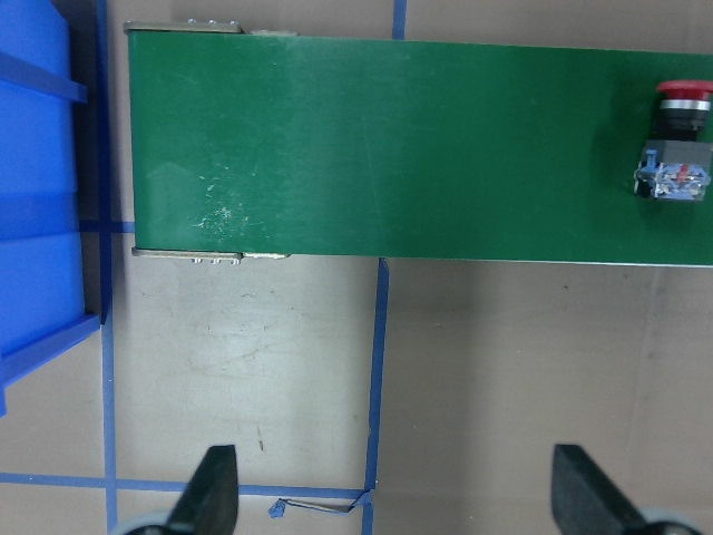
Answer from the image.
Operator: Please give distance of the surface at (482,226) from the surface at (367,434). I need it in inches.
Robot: 8.7 in
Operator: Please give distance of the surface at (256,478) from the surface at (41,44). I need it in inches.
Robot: 15.5 in
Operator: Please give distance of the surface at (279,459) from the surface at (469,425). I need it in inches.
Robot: 7.0 in
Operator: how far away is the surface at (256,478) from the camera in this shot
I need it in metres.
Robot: 0.477 m
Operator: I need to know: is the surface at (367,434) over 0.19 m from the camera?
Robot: yes
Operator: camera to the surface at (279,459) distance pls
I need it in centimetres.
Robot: 47.5 cm
